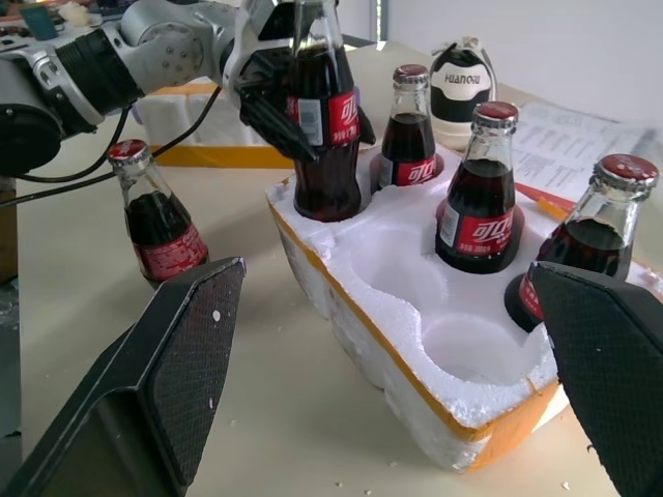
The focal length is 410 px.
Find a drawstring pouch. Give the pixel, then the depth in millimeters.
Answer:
(462, 75), 522 millimeters

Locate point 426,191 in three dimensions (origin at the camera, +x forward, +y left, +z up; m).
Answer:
(0.341, -0.081, 0.047)

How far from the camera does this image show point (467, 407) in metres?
0.203

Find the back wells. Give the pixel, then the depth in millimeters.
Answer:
[399, 261], 309 millimeters

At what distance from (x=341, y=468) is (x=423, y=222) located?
0.187 meters

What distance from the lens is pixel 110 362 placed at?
0.200 ft

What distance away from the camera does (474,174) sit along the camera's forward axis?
271 mm

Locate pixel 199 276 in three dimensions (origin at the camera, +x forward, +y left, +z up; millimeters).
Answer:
(81, 26, -6)

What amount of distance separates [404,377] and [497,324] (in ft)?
0.263

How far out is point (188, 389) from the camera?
0.068 meters

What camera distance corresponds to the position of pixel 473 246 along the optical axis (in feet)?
0.967

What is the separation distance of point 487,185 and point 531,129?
321 millimetres

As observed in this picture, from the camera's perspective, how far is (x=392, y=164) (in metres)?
0.354

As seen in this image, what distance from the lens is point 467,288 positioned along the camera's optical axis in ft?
0.968

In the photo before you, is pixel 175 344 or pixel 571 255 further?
pixel 571 255

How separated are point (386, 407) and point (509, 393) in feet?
0.391

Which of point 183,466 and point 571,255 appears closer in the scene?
point 183,466

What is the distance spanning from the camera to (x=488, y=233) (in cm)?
28.7

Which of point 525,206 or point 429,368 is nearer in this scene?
point 429,368
